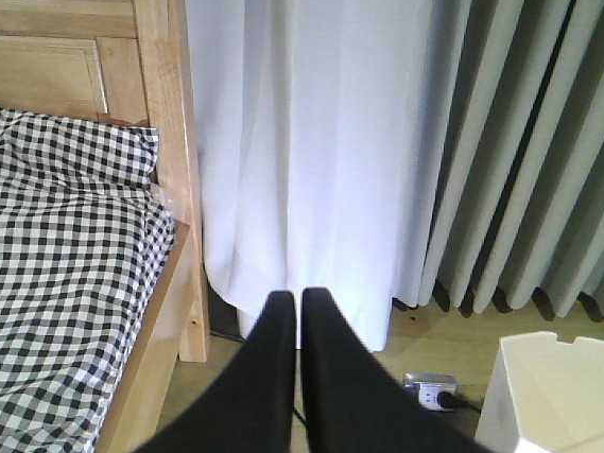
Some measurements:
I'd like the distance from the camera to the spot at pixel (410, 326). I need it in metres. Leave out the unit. 1.357
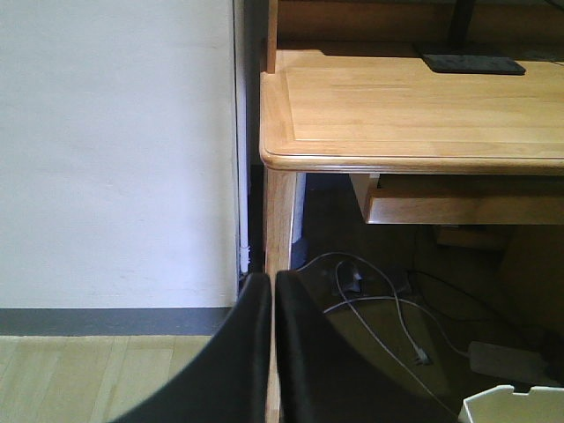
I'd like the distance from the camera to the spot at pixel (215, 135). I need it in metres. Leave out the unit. 0.847
